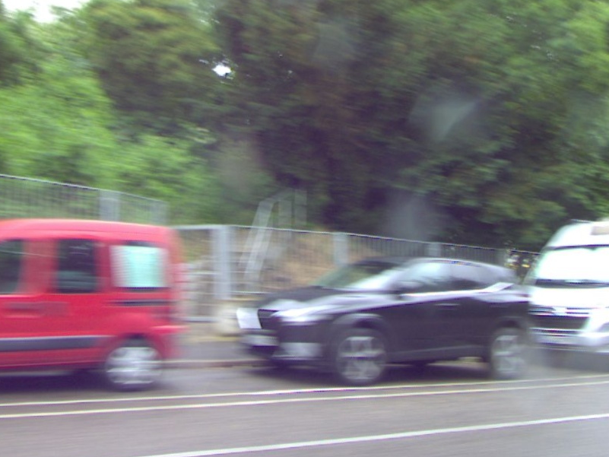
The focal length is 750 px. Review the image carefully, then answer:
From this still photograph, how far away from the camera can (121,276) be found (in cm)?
767

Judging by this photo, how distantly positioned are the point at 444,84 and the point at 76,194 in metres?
7.64

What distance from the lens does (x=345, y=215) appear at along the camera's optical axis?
18623mm

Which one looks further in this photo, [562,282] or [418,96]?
[418,96]

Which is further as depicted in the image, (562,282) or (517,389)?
(562,282)

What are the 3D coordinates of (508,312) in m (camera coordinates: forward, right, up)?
(11.21, 2.83, -1.14)

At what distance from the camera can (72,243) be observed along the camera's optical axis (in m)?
8.76

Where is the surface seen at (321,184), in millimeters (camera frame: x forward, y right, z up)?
(17367, 322, 960)

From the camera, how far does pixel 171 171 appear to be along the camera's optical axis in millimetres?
15801

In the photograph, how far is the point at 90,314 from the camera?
7507 mm

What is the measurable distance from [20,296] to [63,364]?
1.92 m

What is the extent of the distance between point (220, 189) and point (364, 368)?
9216 mm

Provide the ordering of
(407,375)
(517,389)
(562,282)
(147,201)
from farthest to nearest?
(147,201), (562,282), (407,375), (517,389)

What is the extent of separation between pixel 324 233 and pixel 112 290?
9643 millimetres

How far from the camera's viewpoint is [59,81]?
16.1 m

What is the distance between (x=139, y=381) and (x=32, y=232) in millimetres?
1942

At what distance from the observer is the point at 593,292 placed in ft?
42.0

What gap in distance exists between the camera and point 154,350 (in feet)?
26.2

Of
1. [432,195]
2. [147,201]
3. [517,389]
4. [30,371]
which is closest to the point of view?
[30,371]

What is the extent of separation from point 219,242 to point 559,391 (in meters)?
5.75

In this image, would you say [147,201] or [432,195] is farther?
[432,195]

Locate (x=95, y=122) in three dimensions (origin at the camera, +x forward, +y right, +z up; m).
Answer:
(13.71, -3.94, 1.92)

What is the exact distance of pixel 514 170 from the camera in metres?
17.9
